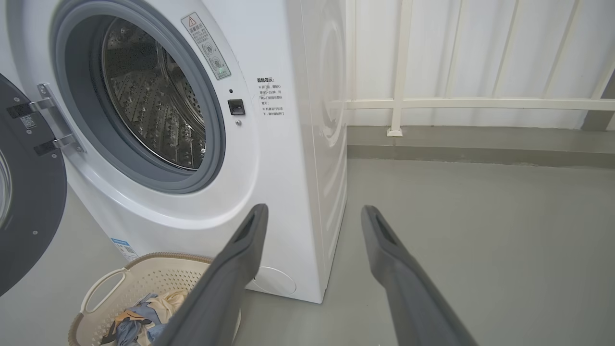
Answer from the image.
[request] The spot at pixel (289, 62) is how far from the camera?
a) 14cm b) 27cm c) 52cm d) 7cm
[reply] b
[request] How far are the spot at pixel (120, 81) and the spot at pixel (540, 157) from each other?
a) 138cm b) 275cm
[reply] a
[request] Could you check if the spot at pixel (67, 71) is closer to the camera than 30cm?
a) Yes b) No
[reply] b
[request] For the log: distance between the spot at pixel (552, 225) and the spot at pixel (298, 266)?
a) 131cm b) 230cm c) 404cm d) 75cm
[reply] d
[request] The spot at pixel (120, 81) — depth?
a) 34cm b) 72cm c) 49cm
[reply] c
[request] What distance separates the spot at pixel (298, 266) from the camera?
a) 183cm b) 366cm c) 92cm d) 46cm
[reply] d
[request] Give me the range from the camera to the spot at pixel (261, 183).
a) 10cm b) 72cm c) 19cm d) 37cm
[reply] d
